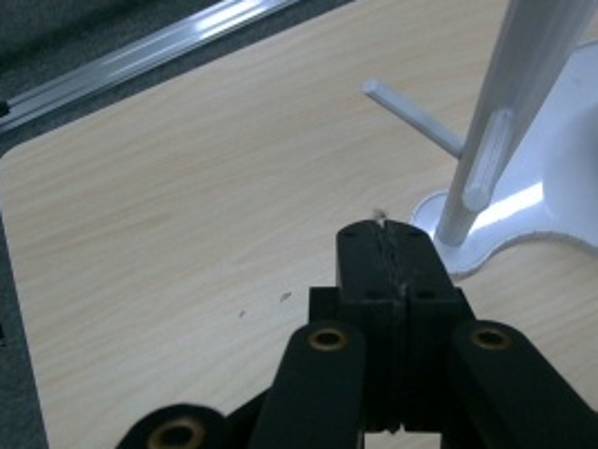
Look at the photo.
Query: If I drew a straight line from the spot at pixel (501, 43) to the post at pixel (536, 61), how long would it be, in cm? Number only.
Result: 1.1
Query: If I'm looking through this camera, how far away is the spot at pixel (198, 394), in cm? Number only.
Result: 33.2
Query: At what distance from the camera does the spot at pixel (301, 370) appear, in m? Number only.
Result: 0.066
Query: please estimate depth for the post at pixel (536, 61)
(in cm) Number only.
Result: 12.4
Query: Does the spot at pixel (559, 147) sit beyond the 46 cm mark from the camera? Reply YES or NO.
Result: NO
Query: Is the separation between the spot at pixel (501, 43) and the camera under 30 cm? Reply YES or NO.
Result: YES
